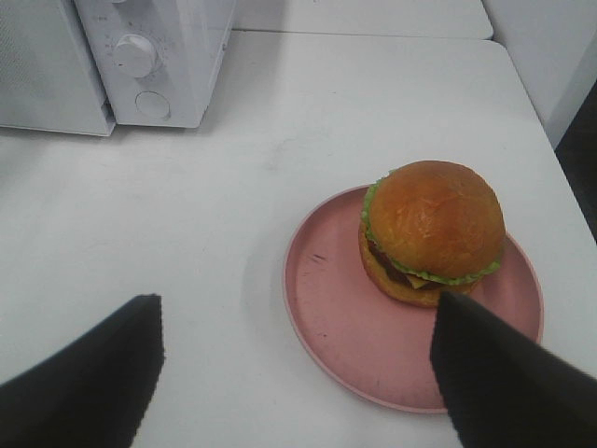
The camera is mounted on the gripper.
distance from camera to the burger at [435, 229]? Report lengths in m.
It's roughly 0.312 m from the lens.
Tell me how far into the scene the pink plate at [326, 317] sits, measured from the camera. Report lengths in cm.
Close to 37.6 cm.
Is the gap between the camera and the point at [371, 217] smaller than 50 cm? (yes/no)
yes
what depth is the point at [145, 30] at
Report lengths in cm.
Somewhere near 42.2 cm.
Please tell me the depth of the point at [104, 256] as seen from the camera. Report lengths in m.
It's about 0.416 m away.
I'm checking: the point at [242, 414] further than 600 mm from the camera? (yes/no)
no
